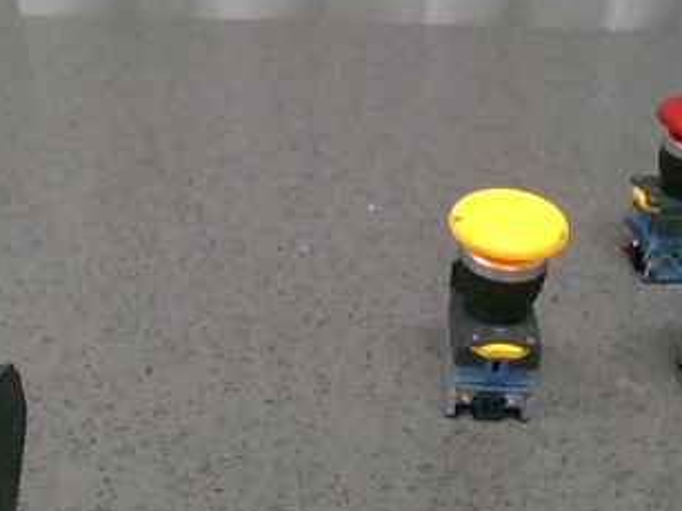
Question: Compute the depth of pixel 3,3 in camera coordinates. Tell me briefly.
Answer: About 68.9 centimeters.

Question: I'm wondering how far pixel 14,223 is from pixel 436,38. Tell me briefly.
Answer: Somewhere around 36.9 centimeters.

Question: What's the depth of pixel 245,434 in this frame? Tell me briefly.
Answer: Estimated at 31.1 centimeters.

